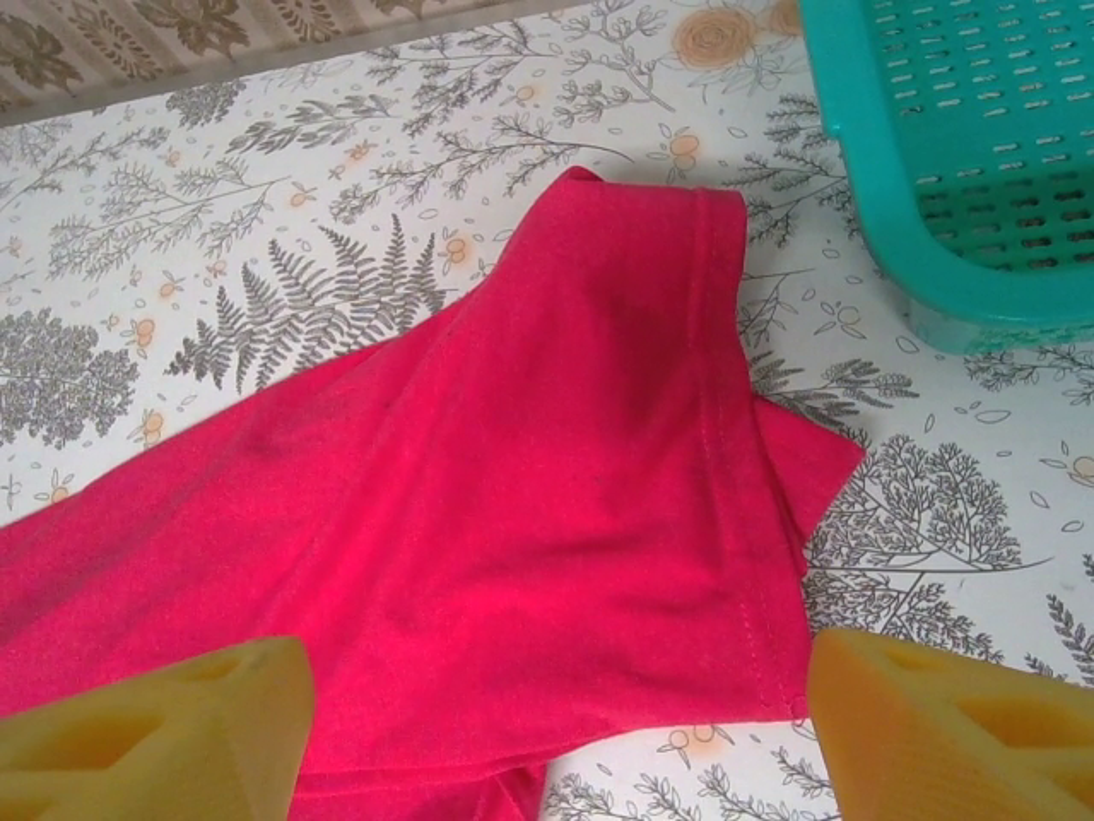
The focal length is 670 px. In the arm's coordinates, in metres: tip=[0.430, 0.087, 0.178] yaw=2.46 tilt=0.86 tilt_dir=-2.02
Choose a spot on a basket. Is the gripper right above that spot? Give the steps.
Basket: at (959, 101)
Spot straight below the gripper: (670, 675)
Offset right in the picture: about 0.144 m
Offset up in the picture: about 0.225 m
Picture right, in the arm's axes = (cos(yaw), sin(yaw)) = (cos(2.46), sin(2.46)) = (-0.777, 0.630)
Picture up, in the arm's axes = (-sin(yaw), cos(yaw)) = (-0.630, -0.777)
Move = offset right * picture right + offset up * picture up = 0.144 * (-0.777, 0.630) + 0.225 * (-0.630, -0.777) = (-0.254, -0.084) m
New position = tip + move = (0.430, 0.087) + (-0.254, -0.084) = (0.176, 0.003) m
Length of the move = sqrt((-0.254)^2 + (-0.084)^2) = 0.268 m
Lined up (within 0.02 m)? 0.268 >= 0.02, so no
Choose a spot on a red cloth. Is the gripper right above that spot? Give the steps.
Red cloth: at (522, 517)
Spot straight below the gripper: (670, 675)
Offset right in the picture: about -0.048 m
Offset up in the picture: about 0.056 m
Picture right, in the arm's axes = (cos(yaw), sin(yaw)) = (cos(2.46), sin(2.46)) = (-0.777, 0.630)
Picture up, in the arm's axes = (-sin(yaw), cos(yaw)) = (-0.630, -0.777)
Move = offset right * picture right + offset up * picture up = -0.048 * (-0.777, 0.630) + 0.056 * (-0.630, -0.777) = (0.002, -0.074) m
New position = tip + move = (0.430, 0.087) + (0.002, -0.074) = (0.432, 0.013) m
Length of the move = sqrt(0.002^2 + (-0.074)^2) = 0.074 m
Lined up (within 0.02 m)? 0.074 >= 0.02, so no
